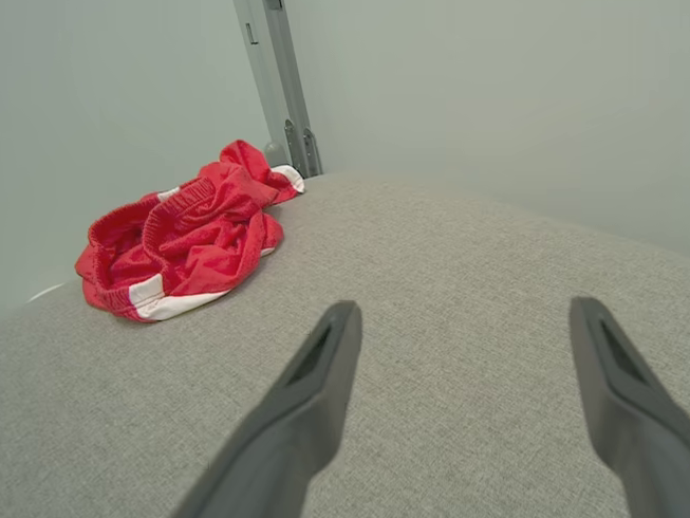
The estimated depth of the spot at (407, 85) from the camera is 90 centimetres.
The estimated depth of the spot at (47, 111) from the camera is 85 centimetres.
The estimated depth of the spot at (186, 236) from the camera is 45 centimetres.
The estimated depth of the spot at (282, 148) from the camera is 113 centimetres.
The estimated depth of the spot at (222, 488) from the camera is 7 centimetres.
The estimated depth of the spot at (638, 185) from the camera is 64 centimetres.
